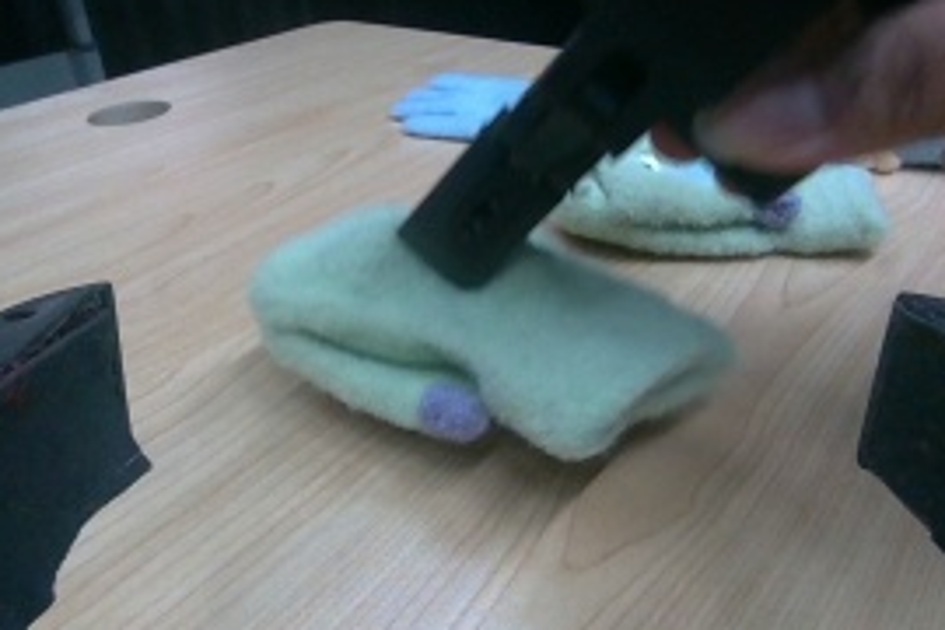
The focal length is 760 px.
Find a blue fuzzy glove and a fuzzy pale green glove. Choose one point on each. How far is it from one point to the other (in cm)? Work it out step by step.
Blue fuzzy glove: at (446, 110), depth ~ 40.5 cm
Fuzzy pale green glove: at (554, 355), depth ~ 16.9 cm
Difference across the image ~ 11.2 cm
Depth difference = 40.5 - 16.9 = 23.6 cm
Distance = sqrt(difference across the image**2 + depth difference**2) = sqrt(11.2**2 + 23.6**2) = 26.1 cm
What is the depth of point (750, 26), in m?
0.111
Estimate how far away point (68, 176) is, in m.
0.378
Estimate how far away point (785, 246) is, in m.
0.265
